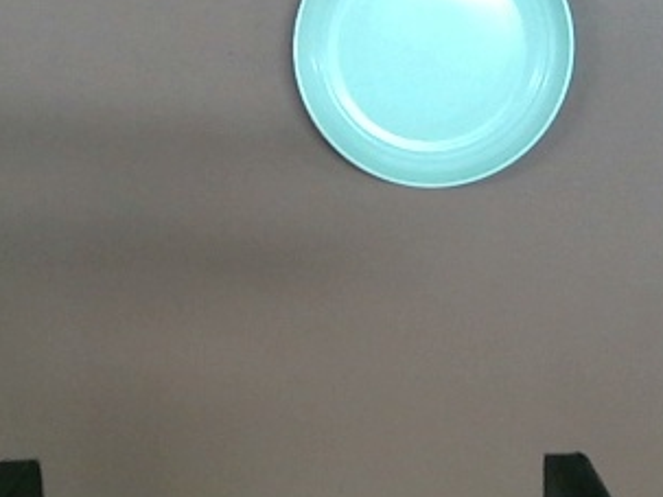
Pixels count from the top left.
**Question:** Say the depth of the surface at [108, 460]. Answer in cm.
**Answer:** around 72.3 centimetres

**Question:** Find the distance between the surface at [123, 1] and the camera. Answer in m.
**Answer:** around 0.609 metres

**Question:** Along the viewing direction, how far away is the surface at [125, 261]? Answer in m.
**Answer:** around 0.669 metres

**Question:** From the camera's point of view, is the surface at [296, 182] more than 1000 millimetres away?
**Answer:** no

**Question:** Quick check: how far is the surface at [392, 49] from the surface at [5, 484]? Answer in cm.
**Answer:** around 50.6 centimetres

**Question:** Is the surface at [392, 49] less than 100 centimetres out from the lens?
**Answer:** yes

